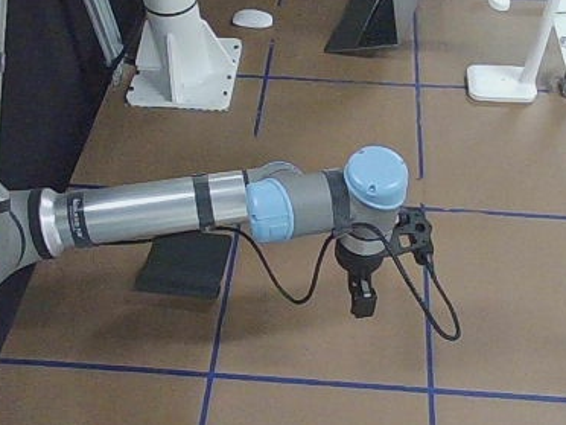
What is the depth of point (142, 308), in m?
1.102
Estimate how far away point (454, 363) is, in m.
1.035
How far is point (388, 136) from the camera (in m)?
1.361
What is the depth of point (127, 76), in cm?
145.9
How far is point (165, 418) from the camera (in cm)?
98.0
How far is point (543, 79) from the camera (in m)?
1.464
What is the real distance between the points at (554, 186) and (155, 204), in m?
0.920
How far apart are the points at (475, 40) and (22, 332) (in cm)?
133.4
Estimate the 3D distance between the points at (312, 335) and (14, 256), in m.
0.556
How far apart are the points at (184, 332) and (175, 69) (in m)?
0.674
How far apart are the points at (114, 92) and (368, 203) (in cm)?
102.6
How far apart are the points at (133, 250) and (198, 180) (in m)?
0.478
